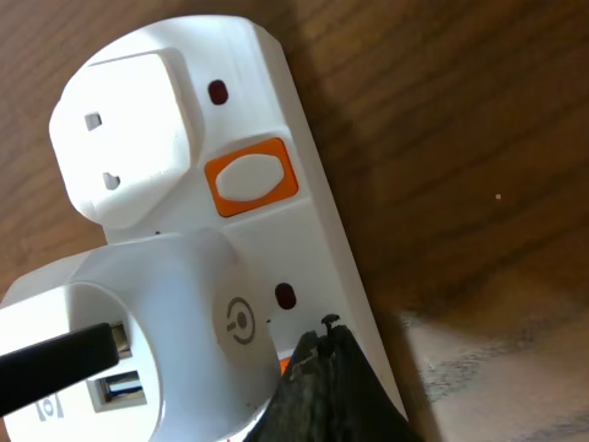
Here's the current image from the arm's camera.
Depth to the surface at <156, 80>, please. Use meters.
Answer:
0.103 m.
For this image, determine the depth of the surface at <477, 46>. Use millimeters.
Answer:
99 mm.
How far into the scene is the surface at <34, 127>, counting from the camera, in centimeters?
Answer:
17.0 cm.
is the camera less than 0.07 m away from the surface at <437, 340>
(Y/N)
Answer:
N.
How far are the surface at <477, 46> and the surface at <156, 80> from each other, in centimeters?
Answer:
8.3 cm.
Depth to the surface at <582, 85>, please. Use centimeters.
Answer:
9.1 cm.
